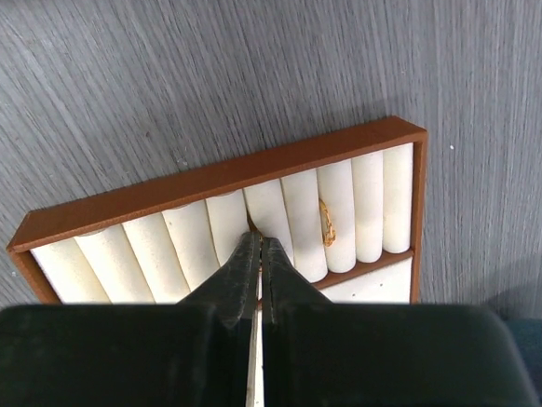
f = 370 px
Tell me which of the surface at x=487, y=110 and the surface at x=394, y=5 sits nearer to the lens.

the surface at x=394, y=5

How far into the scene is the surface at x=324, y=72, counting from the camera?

14.3cm

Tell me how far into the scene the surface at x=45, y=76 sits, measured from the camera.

11.7cm

